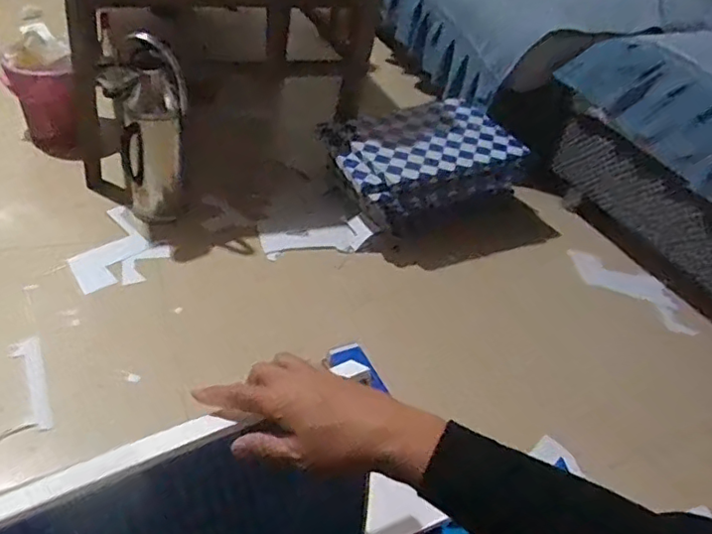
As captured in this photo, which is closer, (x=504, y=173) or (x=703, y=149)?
(x=703, y=149)

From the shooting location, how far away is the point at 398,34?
223.6cm

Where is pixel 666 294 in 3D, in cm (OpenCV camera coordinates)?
(75.8, 7.5, 158.5)

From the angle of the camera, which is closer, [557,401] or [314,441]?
[314,441]

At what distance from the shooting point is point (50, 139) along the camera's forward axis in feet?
5.339

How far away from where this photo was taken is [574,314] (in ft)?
4.762

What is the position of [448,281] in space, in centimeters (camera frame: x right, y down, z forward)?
(21.1, 3.9, 144.8)

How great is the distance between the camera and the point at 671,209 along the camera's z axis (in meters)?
1.494

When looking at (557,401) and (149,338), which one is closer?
(149,338)

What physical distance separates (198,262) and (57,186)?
459 mm

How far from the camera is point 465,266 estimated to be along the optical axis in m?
1.436

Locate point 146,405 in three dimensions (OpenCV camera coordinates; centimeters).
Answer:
(-38.7, 25.6, 102.3)

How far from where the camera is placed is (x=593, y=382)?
54.62 inches

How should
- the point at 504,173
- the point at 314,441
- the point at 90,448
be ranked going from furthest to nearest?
the point at 504,173
the point at 90,448
the point at 314,441

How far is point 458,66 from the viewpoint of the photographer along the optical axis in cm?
195.9

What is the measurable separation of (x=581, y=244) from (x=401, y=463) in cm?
141.4

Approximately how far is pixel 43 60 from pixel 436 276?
1.208 m

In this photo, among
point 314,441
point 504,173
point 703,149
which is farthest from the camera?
point 504,173

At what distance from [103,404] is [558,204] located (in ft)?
4.332

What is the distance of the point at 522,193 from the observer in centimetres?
172.5

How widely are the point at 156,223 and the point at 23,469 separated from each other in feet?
2.162

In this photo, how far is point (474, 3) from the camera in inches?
71.75

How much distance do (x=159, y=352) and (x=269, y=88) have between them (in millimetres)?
854
